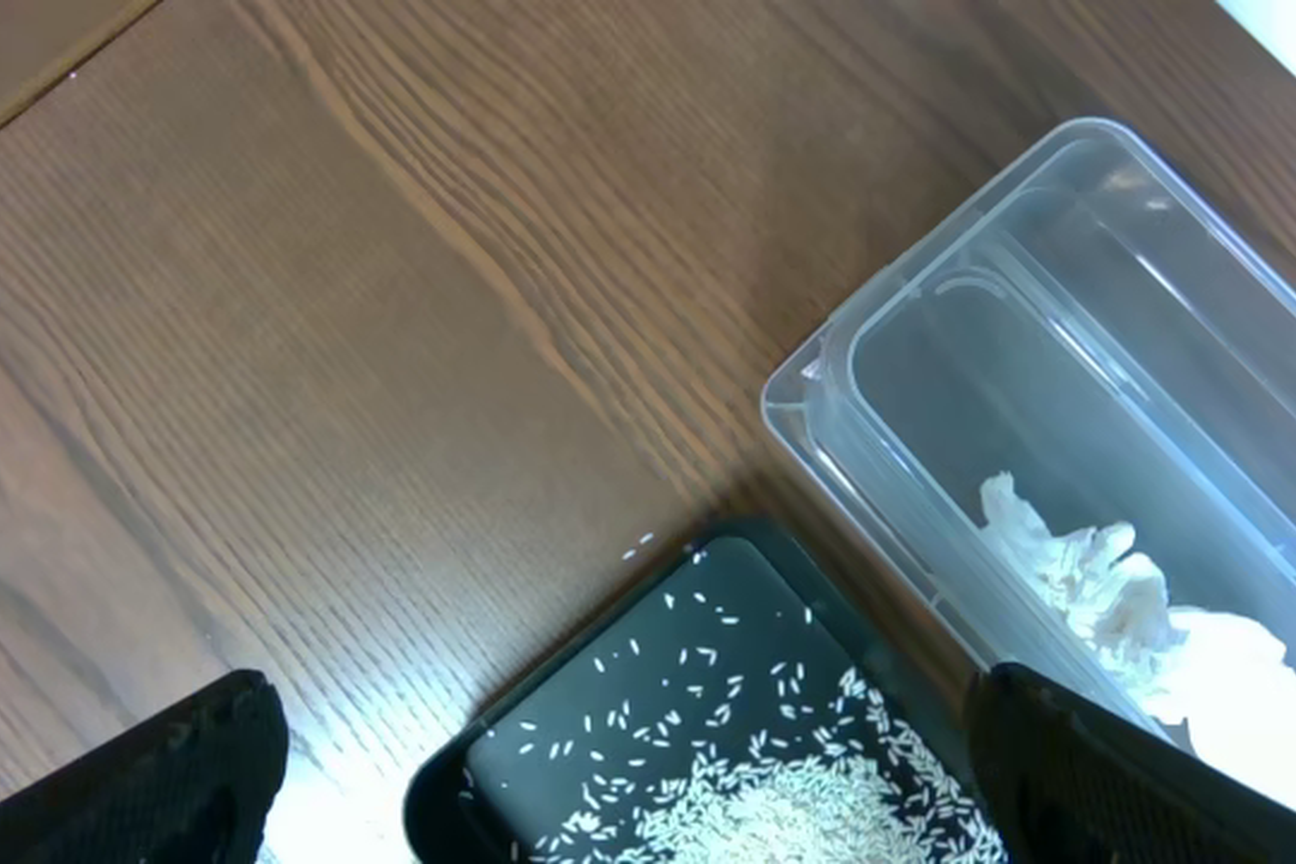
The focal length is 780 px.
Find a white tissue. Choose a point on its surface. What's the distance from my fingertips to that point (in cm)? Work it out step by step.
Where the fingertips would meet: at (611, 710), depth ≈ 9.5 cm
White tissue: at (1194, 658), depth ≈ 29.7 cm
Ahead = object depth − fingertip depth = 29.7 − 9.5 = 20.2 cm
Right of the fingertips ≈ 22.2 cm
Down from the fingertips ≈ 5.3 cm
Total distance = √(ahead² + right² + down²) = √(20.2² + 22.2² + 5.3²) = 30.5 cm
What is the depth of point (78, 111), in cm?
37.5
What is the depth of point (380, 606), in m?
0.346
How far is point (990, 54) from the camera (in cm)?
37.4
